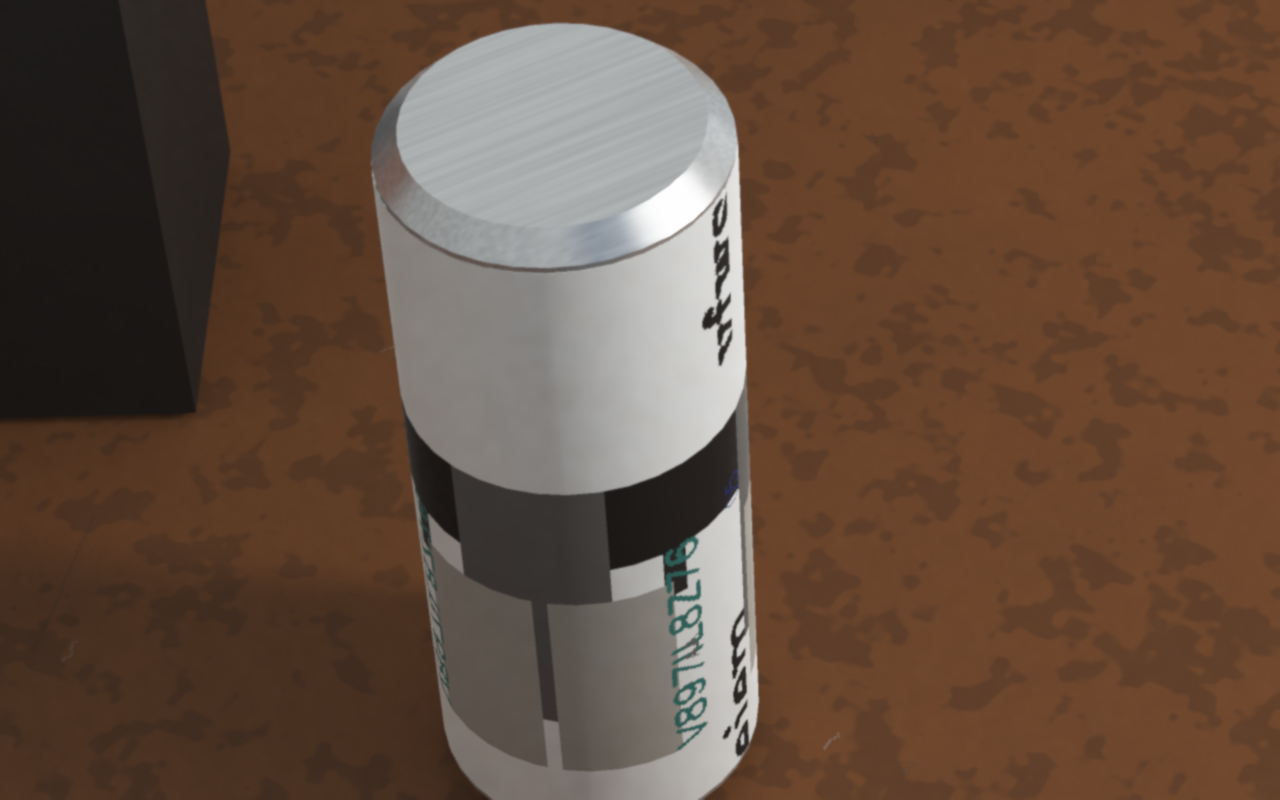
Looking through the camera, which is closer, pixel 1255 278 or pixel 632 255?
pixel 632 255

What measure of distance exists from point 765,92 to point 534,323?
22.7cm

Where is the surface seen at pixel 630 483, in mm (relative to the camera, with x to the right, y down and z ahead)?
(-1, 12, 546)

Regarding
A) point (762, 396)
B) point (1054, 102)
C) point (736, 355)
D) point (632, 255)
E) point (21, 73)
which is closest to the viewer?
point (632, 255)

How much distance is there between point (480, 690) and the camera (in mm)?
587

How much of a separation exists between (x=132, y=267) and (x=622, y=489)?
0.14 meters

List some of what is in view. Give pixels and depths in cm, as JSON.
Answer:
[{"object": "can", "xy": [576, 409], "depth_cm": 53.3}]

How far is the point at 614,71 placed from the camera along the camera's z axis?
0.54 meters

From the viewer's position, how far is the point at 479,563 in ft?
1.85

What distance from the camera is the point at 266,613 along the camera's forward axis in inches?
25.38

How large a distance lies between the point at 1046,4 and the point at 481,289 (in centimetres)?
26.6

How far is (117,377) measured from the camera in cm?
67.2

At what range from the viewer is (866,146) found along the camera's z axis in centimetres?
72.5

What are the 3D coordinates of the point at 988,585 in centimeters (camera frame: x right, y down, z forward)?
(6.1, 3.2, 64.1)

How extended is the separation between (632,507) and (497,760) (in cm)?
6.8

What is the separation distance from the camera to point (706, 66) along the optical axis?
29.33 inches

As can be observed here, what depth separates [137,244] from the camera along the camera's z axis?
2.128 feet

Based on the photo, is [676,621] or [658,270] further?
[676,621]
